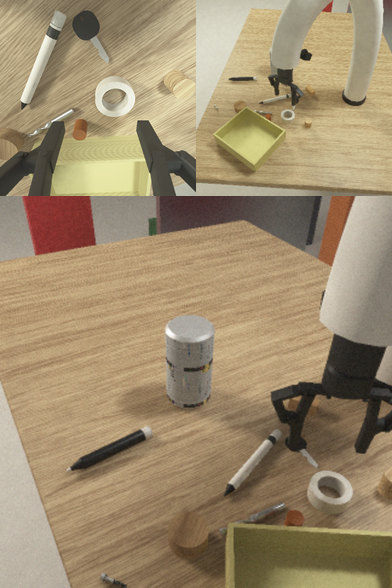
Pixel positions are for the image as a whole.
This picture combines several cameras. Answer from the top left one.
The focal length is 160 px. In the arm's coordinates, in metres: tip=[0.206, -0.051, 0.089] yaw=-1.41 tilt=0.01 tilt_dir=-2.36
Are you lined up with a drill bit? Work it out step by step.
Drill bit: at (56, 118)
Where the gripper would land: (99, 95)
Offset right in the picture ≈ -0.059 m
Offset up in the picture ≈ -0.041 m
Picture right, in the arm's axes = (cos(yaw), sin(yaw)) = (cos(-1.41), sin(-1.41)) = (0.160, -0.987)
Picture up, in the arm's axes = (-sin(yaw), cos(yaw)) = (0.987, 0.160)
Move = offset right × picture right + offset up × picture up = -0.059 × (0.160, -0.987) + (-0.041) × (0.987, 0.160) = (-0.050, 0.052) m
New position = tip + move = (0.206, -0.051) + (-0.050, 0.052) = (0.156, 0.001) m
Distance to move = √((-0.050)² + 0.052²) = 0.072 m
Lined up (within 0.02 m)? 0.072 ≥ 0.02, so no
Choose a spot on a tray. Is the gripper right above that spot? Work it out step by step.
Tray: at (100, 173)
Where the gripper would land: (99, 95)
Offset right in the picture ≈ -0.001 m
Offset up in the picture ≈ -0.164 m
Picture right, in the arm's axes = (cos(yaw), sin(yaw)) = (cos(-1.41), sin(-1.41)) = (0.160, -0.987)
Picture up, in the arm's axes = (-sin(yaw), cos(yaw)) = (0.987, 0.160)
Move = offset right × picture right + offset up × picture up = -0.001 × (0.160, -0.987) + (-0.164) × (0.987, 0.160) = (-0.162, -0.025) m
New position = tip + move = (0.206, -0.051) + (-0.162, -0.025) = (0.044, -0.076) m
Distance to move = √((-0.162)² + (-0.025)²) = 0.164 m
Lined up (within 0.02 m)? 0.164 ≥ 0.02, so no
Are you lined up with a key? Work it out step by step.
Key: at (89, 30)
Where the gripper would land: (99, 95)
Offset right in the picture ≈ -0.010 m
Offset up in the picture ≈ 0.069 m
Picture right, in the arm's axes = (cos(yaw), sin(yaw)) = (cos(-1.41), sin(-1.41)) = (0.160, -0.987)
Picture up, in the arm's axes = (-sin(yaw), cos(yaw)) = (0.987, 0.160)
Move = offset right × picture right + offset up × picture up = -0.010 × (0.160, -0.987) + 0.069 × (0.987, 0.160) = (0.067, 0.021) m
New position = tip + move = (0.206, -0.051) + (0.067, 0.021) = (0.273, -0.030) m
Distance to move = √(0.067² + 0.021²) = 0.070 m
Lined up (within 0.02 m)? 0.070 ≥ 0.02, so no
